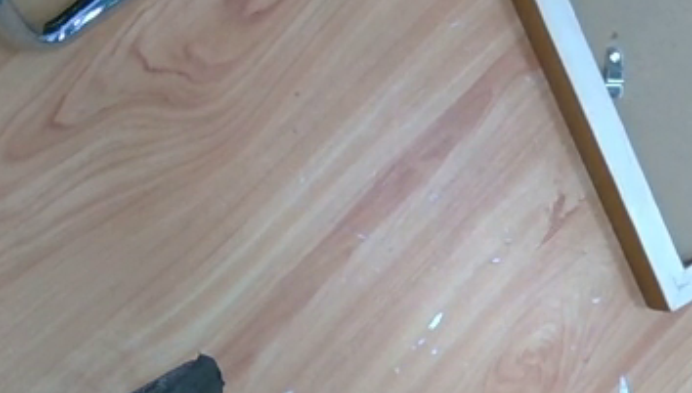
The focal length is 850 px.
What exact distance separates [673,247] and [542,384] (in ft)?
0.289

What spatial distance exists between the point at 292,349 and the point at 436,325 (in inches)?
2.50

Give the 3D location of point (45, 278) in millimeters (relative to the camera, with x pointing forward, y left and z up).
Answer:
(338, 112, -32)

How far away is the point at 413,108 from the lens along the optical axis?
368 mm

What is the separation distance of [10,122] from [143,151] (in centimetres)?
4.7

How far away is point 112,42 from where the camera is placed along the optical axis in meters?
0.345

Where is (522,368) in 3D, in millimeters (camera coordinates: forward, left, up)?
(374, -81, -78)

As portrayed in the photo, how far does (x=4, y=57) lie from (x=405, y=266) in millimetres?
173

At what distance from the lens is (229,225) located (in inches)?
13.83

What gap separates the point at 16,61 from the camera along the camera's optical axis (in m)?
0.339

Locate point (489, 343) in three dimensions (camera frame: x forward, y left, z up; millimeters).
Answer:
(372, -65, -66)

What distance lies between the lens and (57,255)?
0.339m

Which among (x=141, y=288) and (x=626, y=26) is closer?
(x=141, y=288)

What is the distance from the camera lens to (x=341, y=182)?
1.184 feet

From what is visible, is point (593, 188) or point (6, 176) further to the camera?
point (593, 188)

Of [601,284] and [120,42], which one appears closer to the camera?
[120,42]

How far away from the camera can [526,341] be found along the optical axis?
375 millimetres

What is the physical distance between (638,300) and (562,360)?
48 mm

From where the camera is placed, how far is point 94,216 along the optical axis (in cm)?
34.2

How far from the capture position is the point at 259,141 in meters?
0.355

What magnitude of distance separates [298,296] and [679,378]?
191 millimetres
